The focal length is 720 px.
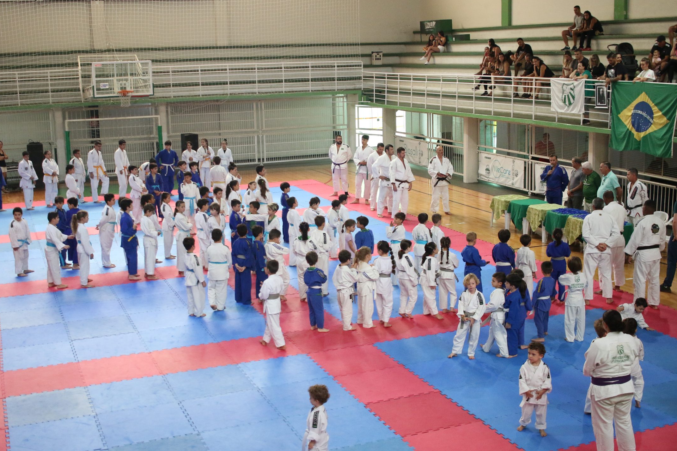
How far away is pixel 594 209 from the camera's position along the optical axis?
12.1 m

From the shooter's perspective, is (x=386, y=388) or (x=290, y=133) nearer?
(x=386, y=388)

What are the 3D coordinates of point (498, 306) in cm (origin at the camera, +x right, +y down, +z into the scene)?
(213, 107, 958)

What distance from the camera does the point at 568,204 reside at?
1591cm

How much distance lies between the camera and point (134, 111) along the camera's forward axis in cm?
2540

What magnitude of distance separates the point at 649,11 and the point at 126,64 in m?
16.3

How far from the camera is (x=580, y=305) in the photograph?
33.8ft

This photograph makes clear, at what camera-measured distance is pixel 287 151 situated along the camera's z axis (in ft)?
90.2

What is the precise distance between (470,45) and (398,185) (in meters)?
10.0

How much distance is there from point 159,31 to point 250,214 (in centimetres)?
1420

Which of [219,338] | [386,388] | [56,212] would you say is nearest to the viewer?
[386,388]

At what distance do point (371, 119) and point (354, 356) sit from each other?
775 inches

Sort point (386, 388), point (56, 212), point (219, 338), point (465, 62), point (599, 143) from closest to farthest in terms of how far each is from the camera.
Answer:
point (386, 388) → point (219, 338) → point (56, 212) → point (599, 143) → point (465, 62)

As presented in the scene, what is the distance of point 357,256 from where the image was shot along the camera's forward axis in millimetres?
10684

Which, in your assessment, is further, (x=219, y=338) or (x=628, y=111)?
(x=628, y=111)

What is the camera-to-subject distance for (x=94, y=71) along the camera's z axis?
2248 centimetres

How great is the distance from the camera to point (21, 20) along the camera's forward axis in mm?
23835

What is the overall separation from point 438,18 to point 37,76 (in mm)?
15180

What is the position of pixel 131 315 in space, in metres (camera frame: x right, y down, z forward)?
(-3.41, 1.48, 11.80)

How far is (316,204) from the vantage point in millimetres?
12974

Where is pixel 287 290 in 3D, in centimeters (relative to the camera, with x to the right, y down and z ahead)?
(-92, 118, 1294)

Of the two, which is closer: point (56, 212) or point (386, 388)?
point (386, 388)

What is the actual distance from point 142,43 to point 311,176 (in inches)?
309
